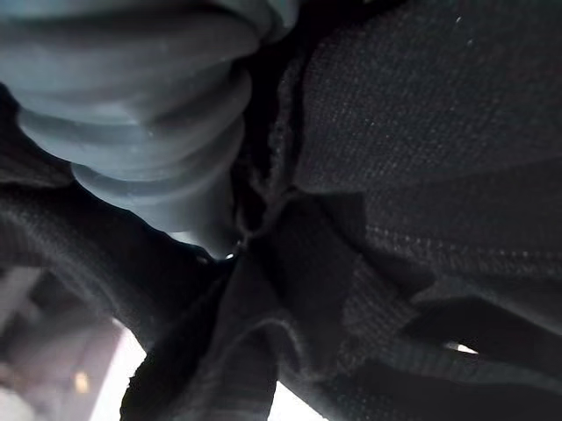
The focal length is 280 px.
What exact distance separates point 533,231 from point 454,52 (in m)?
0.036

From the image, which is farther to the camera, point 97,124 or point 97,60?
point 97,124

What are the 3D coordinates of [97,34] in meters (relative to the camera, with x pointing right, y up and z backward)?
(-0.023, 0.024, -0.036)

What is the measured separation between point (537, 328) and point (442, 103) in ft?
0.208

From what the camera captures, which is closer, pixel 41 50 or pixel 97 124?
pixel 41 50

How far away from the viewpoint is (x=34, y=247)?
0.248ft

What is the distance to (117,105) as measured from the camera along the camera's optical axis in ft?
0.181

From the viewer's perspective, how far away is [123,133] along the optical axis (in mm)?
62

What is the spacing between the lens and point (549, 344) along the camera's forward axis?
2.84 inches

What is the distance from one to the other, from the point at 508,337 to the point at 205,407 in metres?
0.083

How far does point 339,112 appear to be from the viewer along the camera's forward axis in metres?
0.061

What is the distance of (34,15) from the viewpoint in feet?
0.112

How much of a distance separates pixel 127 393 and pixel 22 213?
48 mm

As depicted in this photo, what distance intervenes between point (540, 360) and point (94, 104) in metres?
0.125

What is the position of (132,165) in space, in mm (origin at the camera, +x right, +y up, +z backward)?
(-31, 13, -61)

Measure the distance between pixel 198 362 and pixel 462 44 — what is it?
0.276 feet

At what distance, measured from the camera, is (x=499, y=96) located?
4.8 centimetres

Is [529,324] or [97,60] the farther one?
[529,324]

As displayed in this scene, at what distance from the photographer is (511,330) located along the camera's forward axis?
76mm

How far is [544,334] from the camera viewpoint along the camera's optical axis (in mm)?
73

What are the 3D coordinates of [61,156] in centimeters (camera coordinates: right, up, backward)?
(-4.6, 1.5, -6.1)
